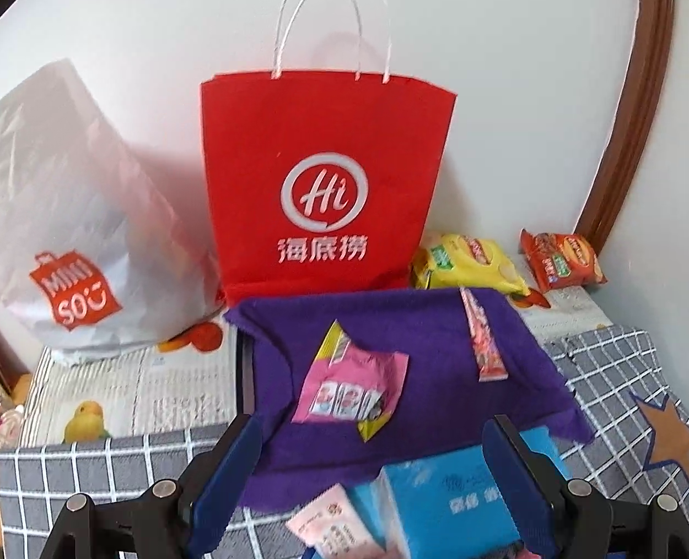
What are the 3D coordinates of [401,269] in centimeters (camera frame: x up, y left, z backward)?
(1.2, -6.7, -39.9)

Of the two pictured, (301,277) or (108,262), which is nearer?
(108,262)

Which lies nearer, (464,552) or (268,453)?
(464,552)

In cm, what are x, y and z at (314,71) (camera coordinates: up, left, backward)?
(24.0, 3.8, -33.4)

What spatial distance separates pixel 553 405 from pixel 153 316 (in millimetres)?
437

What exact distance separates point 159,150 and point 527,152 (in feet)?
1.813

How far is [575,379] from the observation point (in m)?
0.343

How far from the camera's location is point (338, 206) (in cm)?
33.6

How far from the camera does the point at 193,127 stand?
360 mm

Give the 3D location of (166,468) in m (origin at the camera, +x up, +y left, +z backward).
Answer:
(-0.156, 0.160, -0.231)

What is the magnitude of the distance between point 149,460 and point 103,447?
53 mm

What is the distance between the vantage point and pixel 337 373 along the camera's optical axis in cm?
27.3

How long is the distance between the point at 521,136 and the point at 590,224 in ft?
0.919

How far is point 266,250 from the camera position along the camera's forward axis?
352 mm

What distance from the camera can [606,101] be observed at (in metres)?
0.435

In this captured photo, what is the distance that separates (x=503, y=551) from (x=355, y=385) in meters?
0.200

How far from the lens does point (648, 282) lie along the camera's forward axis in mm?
466

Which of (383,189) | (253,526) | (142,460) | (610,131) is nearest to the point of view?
(253,526)

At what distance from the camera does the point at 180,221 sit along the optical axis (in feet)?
1.139

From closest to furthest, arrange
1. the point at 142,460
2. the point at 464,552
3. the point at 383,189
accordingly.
the point at 464,552
the point at 142,460
the point at 383,189

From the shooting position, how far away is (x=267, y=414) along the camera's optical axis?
274 millimetres

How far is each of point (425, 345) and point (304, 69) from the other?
364 mm
